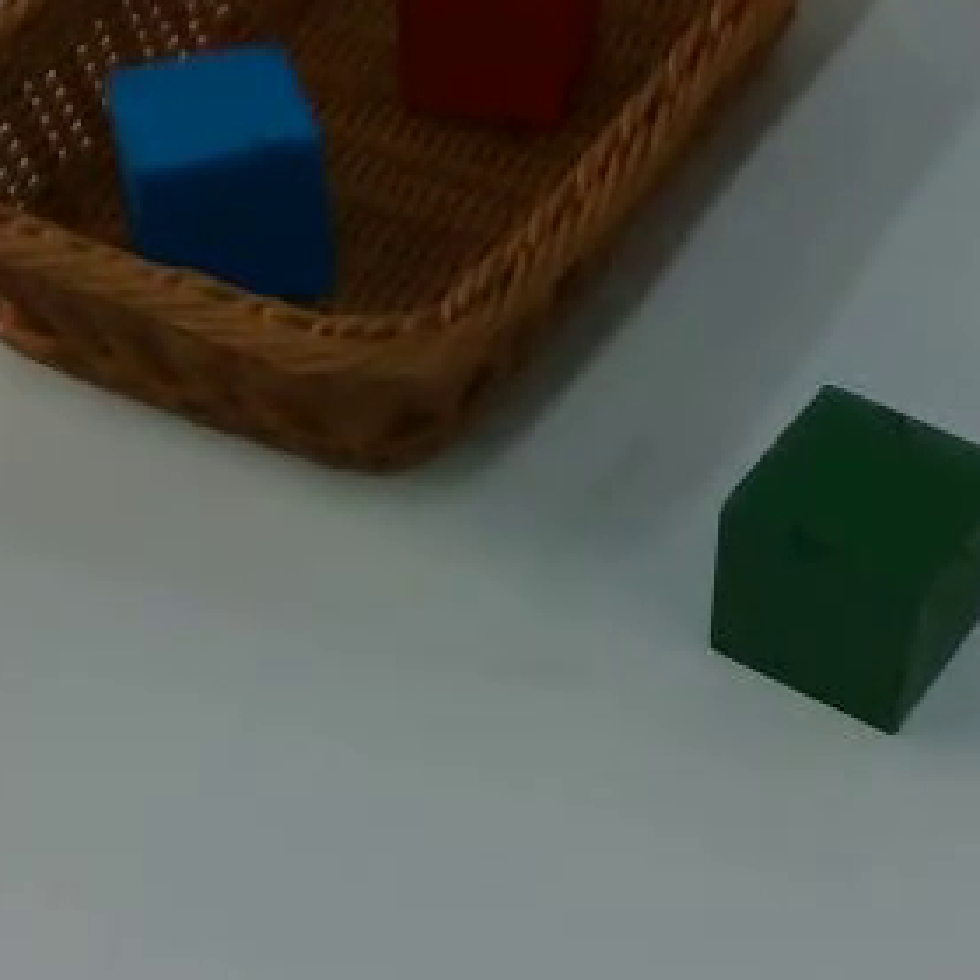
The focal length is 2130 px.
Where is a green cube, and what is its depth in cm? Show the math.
Position in the image: (859, 558)
Endpoints: (791, 688), (919, 420)
Apparent span = √((919 − 791)² + (688 − 420)²) = 297 px
Physical span ≈ 6.8 cm
Depth = focal length × physical span / apparent span = 2130 × 6.8 / 297 = 48.8 cm
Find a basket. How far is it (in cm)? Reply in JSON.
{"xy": [267, 330], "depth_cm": 50.0}
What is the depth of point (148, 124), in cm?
55.9
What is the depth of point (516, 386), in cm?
57.9
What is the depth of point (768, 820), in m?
0.478
